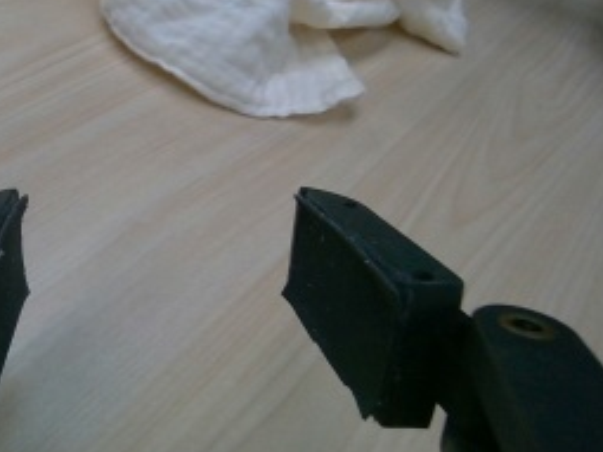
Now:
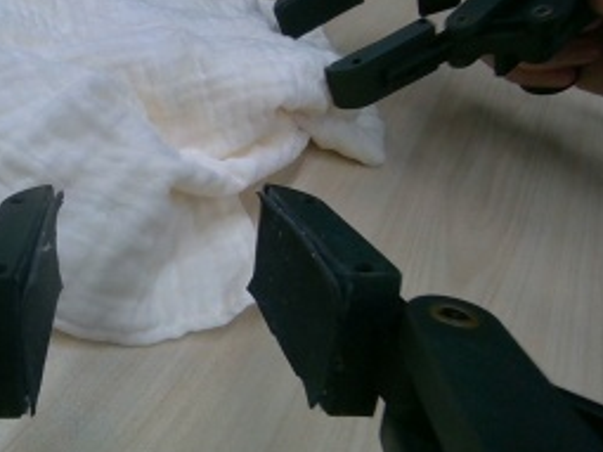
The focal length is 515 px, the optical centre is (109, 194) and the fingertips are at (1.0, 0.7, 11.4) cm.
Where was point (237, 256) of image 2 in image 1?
[333, 79]
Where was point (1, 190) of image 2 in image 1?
out of view
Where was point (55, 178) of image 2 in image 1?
out of view
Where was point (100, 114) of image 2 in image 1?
out of view
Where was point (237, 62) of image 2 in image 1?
out of view
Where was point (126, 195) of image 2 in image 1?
out of view
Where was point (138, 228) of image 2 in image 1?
[266, 20]
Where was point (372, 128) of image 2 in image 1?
[456, 21]
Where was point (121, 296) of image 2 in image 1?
[244, 71]
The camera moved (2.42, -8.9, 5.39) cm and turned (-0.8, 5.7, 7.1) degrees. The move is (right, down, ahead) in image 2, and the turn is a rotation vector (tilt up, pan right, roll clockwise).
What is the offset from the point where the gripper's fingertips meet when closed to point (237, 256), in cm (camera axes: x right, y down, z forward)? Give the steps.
Match in image 1: (333, 79)
Lens distortion: small
Without the rotation = (333, 79) rotated by (0.8, -5.7, -7.1) degrees = (260, 53)
Shift in y = 53 − 256 = -203 px
Pixels from centre = 53 − 194 = -141 px
Depth = (focal length × move down − pixels from centre × move ahead) / shift = (515 × (-8.9) − (-141) × 5.39) / (-203) = (-4583.5 − (-759.99)) / (-203) = -3823.51 / (-203) = 18.8 cm
Right of the camera = (x − centre x) × depth / focal length = (237 − 109) × 18.8 / 515 = 4.7 cm
Down from the camera = (y − centre y) × depth / focal length = (256 − 194) × 18.8 / 515 = 2.3 cm
From the fingertips = (right, down, depth) − fingertips = (4.7, 2.3, 18.8) − (1.0, 0.7, 11.4) = (3.7, 1.6, 7.4) cm
If I closed now, would that point be between the fingertips? no
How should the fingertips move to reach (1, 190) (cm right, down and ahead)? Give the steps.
Match in image 1: out of view, so can't triangulate
Depth ≈ 16.0 cm
Right of the camera = (x − centre x) × depth / focal length = (1 − 109) × 16.0 / 515 = -3.4 cm
Down from the camera = (y − centre y) × depth / focal length = (190 − 194) × 16.0 / 515 = -0.1 cm
From the fingertips = (right, down, depth) − fingertips = (-3.4, -0.1, 16.0) − (1.0, 0.7, 11.4) = (-4.4, -0.8, 4.6) cm
If I closed now, would that point be between the fingertips? no
